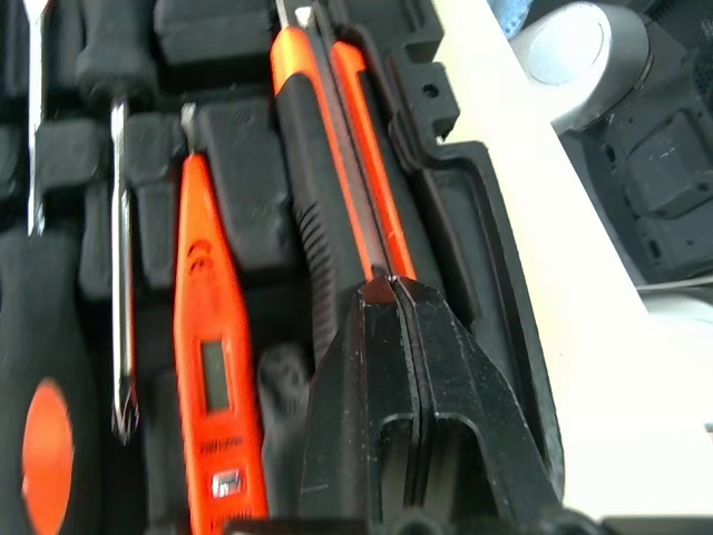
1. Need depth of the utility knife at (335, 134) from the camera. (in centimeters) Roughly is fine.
About 12 centimeters
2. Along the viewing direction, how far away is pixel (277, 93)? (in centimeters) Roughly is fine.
About 12 centimeters
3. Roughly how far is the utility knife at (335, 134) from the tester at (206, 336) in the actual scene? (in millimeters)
About 62 millimeters
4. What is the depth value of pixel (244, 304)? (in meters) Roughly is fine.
About 0.11 meters
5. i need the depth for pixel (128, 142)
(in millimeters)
About 117 millimeters
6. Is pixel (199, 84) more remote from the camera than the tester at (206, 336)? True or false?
True
